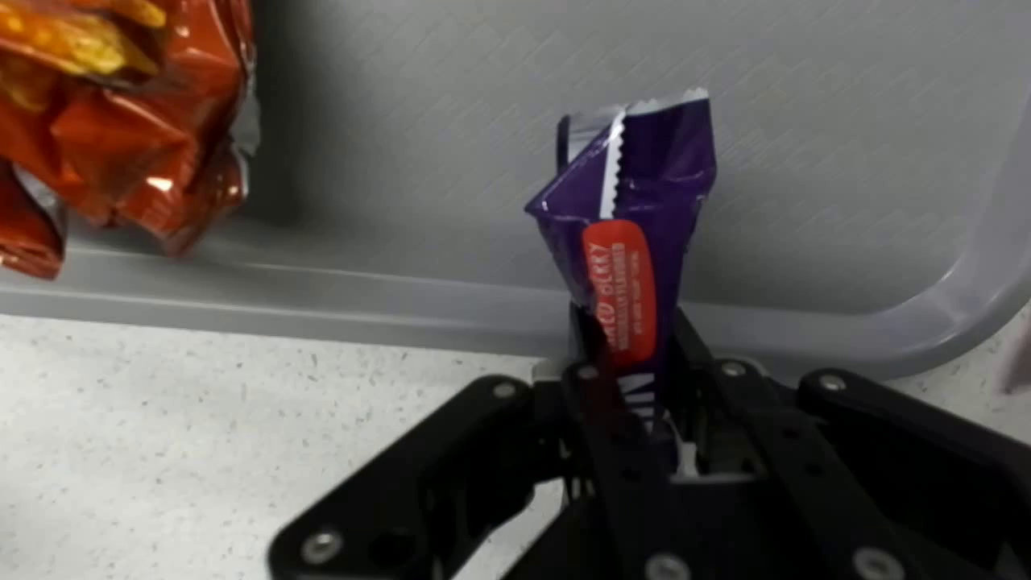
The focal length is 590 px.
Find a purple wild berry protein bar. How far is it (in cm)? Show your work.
Pixel: (617, 208)
Edges: (540, 231), (682, 261)
Span in the image = sqrt((682 - 540)**2 + (261 - 231)**2) = 145 px
True span ~ 3.4 cm
Distance = focal length * true span / span in the image = 590 * 3.4 / 145 = 13.8 cm
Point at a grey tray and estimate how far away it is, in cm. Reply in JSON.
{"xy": [860, 258], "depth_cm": 21.8}
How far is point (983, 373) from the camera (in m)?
0.237
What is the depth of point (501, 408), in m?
0.115
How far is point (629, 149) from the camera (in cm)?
13.0
